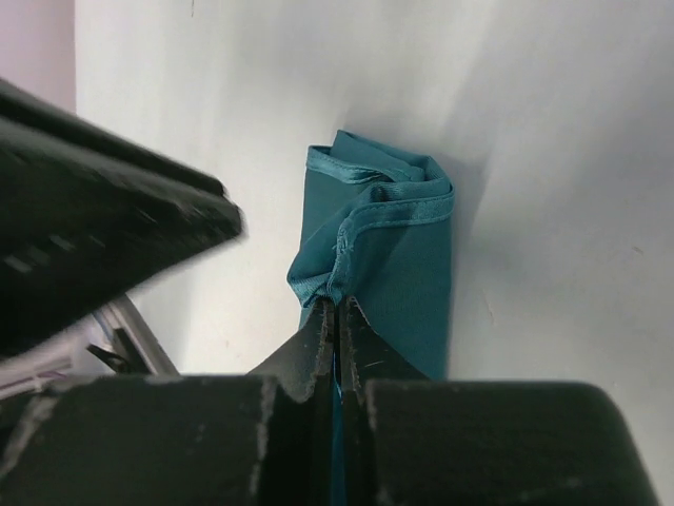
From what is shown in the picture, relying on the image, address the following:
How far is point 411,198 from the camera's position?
0.512 feet

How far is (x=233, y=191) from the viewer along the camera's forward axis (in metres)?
0.279

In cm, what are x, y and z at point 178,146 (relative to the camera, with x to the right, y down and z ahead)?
(-12.6, -8.2, 32.0)

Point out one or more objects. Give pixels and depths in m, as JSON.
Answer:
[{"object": "napkin", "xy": [405, 265], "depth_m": 0.162}]

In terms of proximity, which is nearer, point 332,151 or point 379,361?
point 379,361

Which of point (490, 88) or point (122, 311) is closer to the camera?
point (490, 88)

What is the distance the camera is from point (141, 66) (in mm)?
343

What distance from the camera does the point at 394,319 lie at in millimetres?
163

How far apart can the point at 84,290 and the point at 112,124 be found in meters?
0.356

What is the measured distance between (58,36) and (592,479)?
23.28 inches

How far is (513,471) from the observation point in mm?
29

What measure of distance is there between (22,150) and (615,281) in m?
0.177

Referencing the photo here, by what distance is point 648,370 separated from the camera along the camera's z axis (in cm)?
13.4

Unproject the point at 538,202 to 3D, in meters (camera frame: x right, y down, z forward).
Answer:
(0.073, -0.018, 0.150)

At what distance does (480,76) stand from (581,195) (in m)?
0.059

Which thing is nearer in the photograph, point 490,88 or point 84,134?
point 84,134

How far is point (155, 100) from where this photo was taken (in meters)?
0.337

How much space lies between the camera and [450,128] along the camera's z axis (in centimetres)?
16.9
